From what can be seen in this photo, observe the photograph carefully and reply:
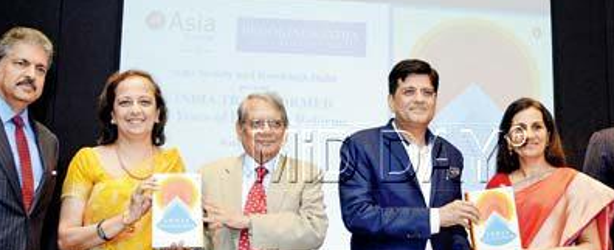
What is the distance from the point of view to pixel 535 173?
8.48 feet

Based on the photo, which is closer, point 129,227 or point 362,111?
point 129,227

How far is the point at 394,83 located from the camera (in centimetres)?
267

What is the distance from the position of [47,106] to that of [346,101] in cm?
151

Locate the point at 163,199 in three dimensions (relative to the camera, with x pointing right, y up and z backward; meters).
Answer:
(-0.42, -0.22, -2.31)

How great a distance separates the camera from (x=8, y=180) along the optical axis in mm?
2322

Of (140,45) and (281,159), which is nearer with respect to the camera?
(281,159)

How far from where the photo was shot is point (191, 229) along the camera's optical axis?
2.31 metres

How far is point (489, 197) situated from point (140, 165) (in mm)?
1101

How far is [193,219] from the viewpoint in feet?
7.64

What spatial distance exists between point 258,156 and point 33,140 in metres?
0.70

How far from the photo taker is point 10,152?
2376 mm

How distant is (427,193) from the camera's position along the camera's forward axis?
256 centimetres

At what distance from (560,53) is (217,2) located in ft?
6.11

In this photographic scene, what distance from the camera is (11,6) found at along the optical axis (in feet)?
13.7

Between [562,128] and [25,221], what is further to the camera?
[562,128]

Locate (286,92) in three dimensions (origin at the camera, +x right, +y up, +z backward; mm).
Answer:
(-104, 166, -4001)

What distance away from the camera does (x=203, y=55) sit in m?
4.03

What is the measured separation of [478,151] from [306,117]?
91 cm

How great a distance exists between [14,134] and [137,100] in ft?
1.26

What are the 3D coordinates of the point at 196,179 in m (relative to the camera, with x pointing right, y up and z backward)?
(-0.33, -0.16, -2.36)
